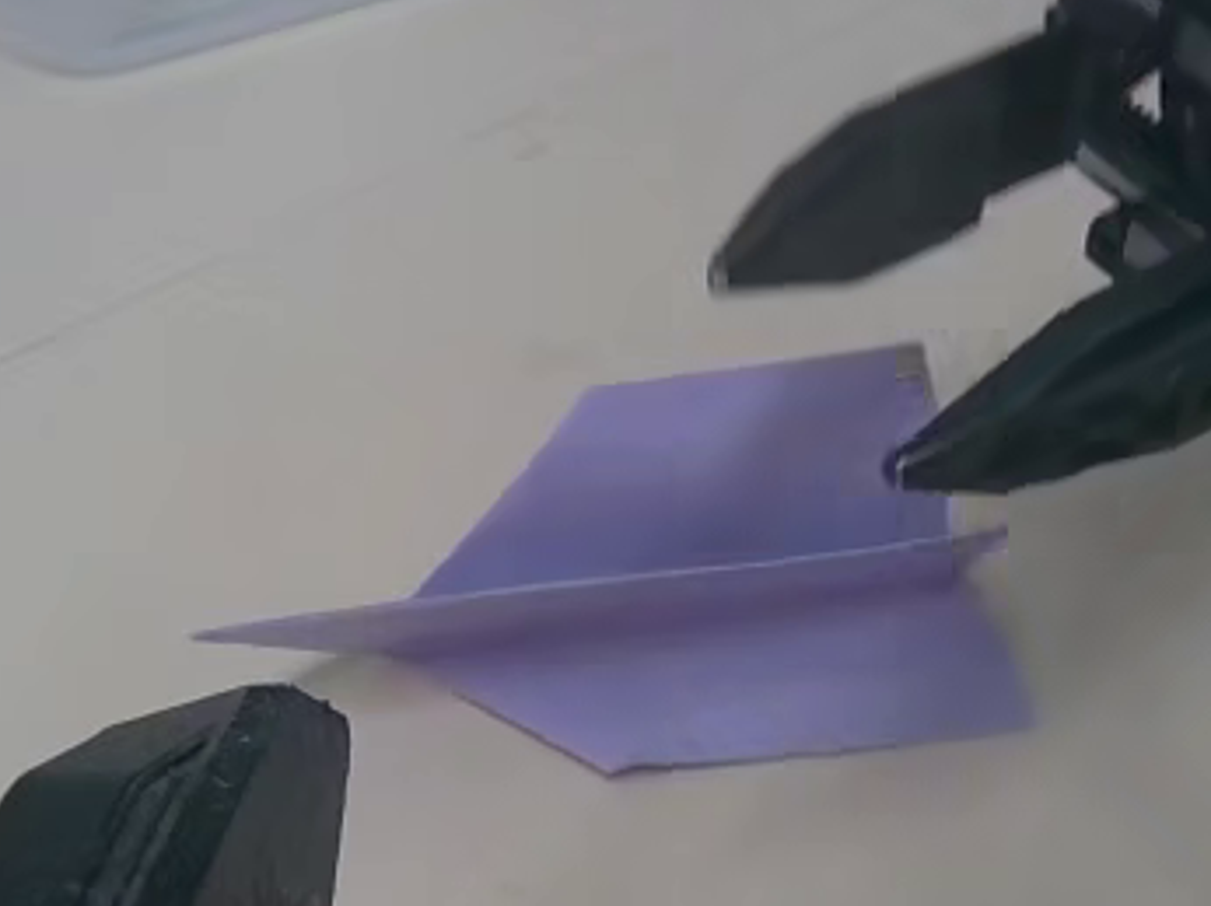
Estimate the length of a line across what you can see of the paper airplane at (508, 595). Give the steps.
True span ≈ 14.7 cm
Opposite edges: (201, 634), (1003, 534)
Span in pixels = √((1003 - 201)² + (634 - 534)²) = 808 px
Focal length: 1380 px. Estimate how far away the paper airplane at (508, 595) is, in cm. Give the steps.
Distance = focal length × true span / span in pixels = 1380 × 14.7 / 808 = 25.1 cm
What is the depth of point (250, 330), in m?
0.343
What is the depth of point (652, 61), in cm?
48.7
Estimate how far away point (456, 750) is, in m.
0.227
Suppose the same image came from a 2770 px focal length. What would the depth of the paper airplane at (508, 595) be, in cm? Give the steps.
Distance = focal length × true span / span in pixels = 2770 × 14.7 / 808 = 50.4 cm
